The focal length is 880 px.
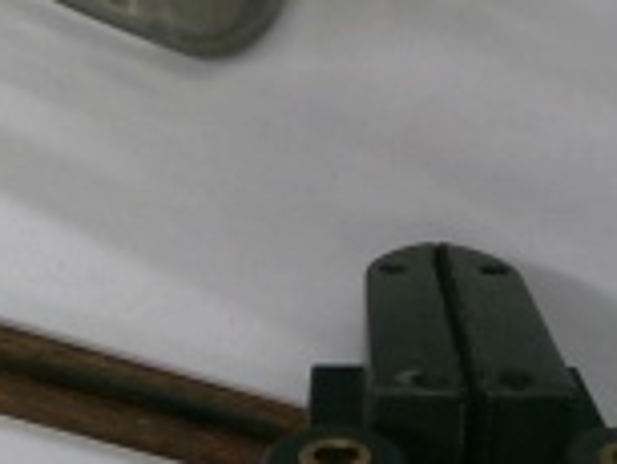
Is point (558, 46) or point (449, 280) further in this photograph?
point (558, 46)

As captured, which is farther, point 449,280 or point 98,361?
point 98,361

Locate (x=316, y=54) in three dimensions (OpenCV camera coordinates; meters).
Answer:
(0.001, -0.026, 0.128)

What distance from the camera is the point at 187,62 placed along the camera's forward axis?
0.128 m

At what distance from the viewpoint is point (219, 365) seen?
11.0 cm

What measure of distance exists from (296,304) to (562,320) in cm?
3.4

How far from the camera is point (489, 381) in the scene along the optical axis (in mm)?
72

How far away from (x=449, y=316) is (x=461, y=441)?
0.015 m

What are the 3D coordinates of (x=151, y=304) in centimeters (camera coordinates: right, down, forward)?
(-2.0, 1.0, 11.5)

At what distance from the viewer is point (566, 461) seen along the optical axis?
0.067m

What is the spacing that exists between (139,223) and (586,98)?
0.213 ft

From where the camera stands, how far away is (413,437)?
2.84 inches

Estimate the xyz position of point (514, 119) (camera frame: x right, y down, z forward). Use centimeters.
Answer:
(2.9, -1.6, 12.3)

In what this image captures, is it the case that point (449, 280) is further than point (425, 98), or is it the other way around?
point (425, 98)

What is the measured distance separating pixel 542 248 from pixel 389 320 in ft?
0.133

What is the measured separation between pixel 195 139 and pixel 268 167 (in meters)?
0.011

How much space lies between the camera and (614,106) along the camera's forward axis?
0.403 ft

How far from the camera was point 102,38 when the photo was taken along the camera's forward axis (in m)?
0.129

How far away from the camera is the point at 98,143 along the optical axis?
0.405 feet

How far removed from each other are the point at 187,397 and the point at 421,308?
0.035m

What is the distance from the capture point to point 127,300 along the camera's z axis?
0.116 meters
